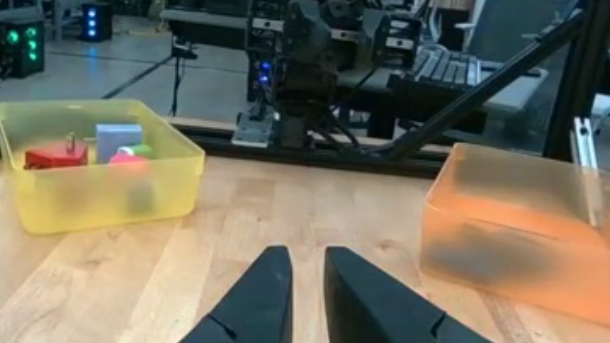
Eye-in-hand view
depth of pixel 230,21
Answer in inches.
43.7in
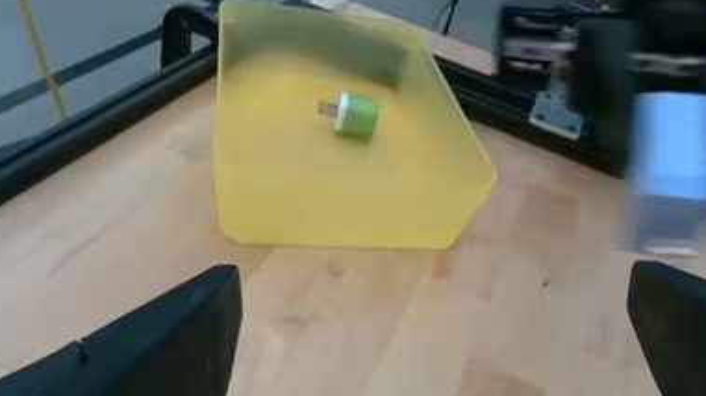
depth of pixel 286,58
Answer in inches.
22.6in
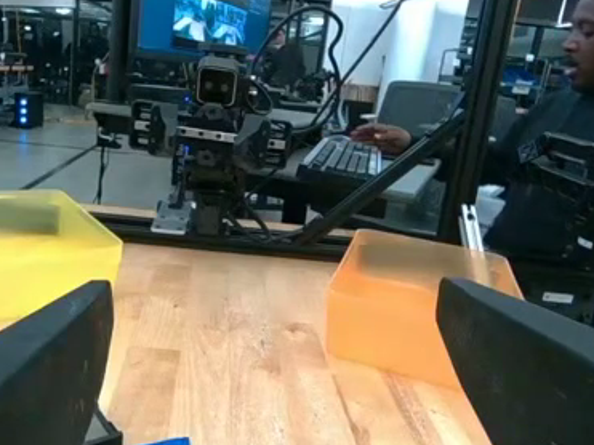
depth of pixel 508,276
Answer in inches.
25.2in
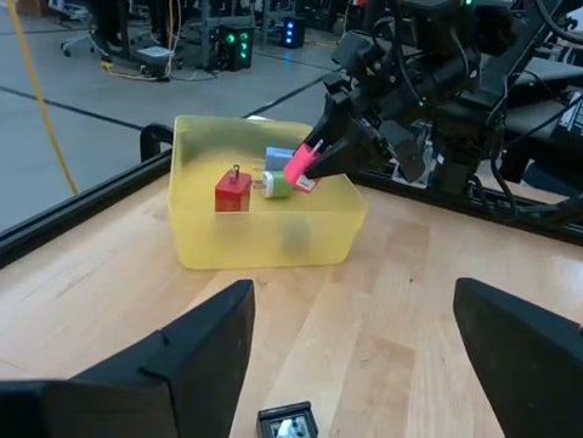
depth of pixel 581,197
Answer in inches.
18.8in
